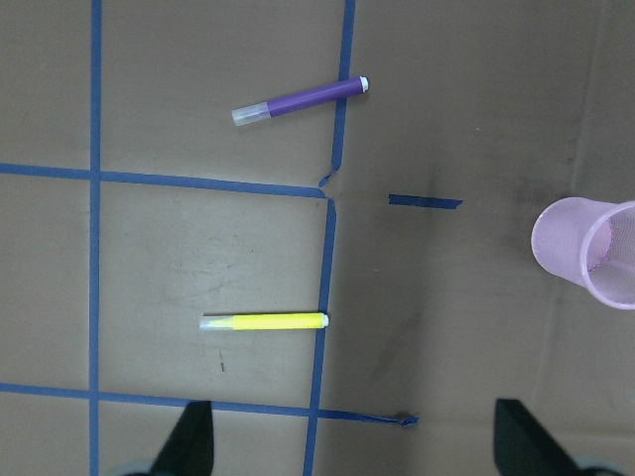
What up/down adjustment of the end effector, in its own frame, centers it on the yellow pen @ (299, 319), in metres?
0.059 m down.
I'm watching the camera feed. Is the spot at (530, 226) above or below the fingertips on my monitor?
Above.
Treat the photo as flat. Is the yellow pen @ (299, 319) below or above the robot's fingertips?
Above.
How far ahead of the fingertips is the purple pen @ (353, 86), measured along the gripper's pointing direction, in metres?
0.296 m.
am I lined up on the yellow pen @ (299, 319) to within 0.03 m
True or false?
False.
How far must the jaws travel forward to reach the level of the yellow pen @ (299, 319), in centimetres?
31.1 cm.
